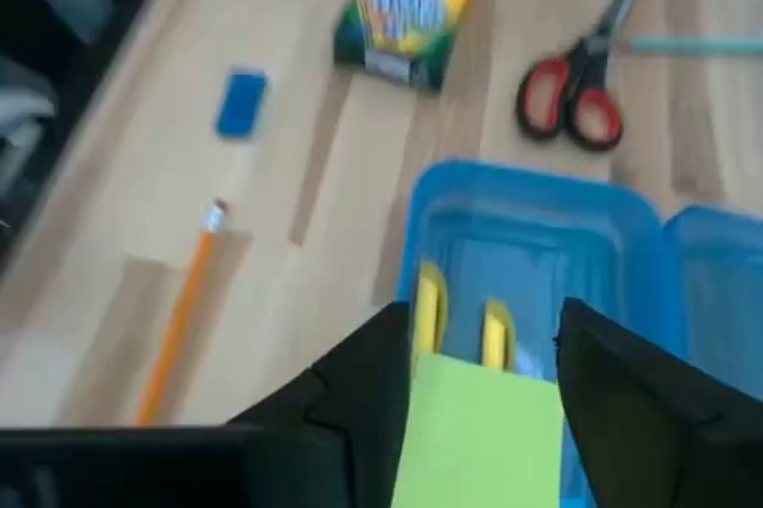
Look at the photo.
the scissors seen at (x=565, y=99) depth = 351 mm.
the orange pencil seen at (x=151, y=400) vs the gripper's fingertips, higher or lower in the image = Lower.
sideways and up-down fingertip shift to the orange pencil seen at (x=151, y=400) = Left 147 mm; down 105 mm.
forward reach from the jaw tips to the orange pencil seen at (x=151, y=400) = 103 mm.
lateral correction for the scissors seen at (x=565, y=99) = Right 77 mm.
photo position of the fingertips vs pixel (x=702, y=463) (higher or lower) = Higher.
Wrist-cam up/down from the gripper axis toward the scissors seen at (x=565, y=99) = Up.
